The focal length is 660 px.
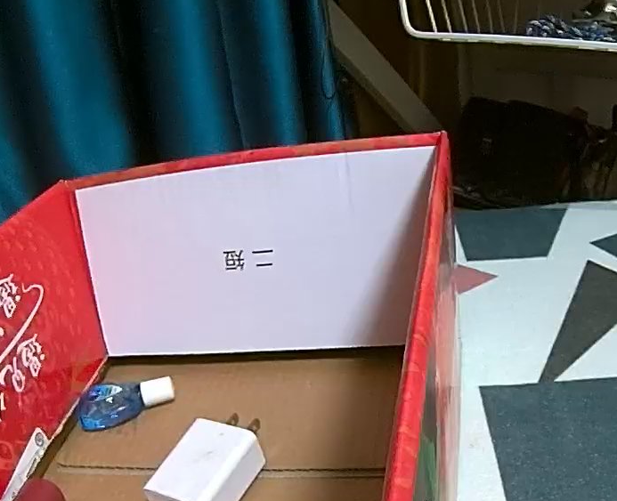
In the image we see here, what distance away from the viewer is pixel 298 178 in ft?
1.131

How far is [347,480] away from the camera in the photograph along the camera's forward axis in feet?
0.926

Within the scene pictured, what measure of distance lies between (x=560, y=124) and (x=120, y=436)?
2.759ft

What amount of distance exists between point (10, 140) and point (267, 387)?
1.383 ft

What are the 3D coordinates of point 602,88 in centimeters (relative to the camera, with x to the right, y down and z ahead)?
(48.5, -29.6, 104.7)

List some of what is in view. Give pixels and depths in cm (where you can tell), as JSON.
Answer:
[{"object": "white charger", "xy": [203, 480], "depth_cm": 26.8}, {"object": "box", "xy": [430, 386]}, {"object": "small blue bottle", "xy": [118, 398], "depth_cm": 35.2}]

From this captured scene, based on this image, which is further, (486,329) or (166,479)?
(486,329)

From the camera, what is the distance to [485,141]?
96.9cm

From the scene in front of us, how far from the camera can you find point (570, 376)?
333mm

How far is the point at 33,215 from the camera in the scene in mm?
341

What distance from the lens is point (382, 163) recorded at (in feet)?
1.094

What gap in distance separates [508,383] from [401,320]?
0.066 m

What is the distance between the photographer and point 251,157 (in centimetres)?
34.8

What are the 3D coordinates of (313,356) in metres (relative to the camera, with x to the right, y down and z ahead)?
(0.003, 0.060, 0.375)

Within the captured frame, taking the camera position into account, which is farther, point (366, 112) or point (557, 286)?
point (366, 112)

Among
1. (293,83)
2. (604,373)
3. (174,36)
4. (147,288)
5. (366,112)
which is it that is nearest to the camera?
(604,373)

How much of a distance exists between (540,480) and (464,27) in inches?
21.10

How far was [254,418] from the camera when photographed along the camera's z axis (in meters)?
0.335
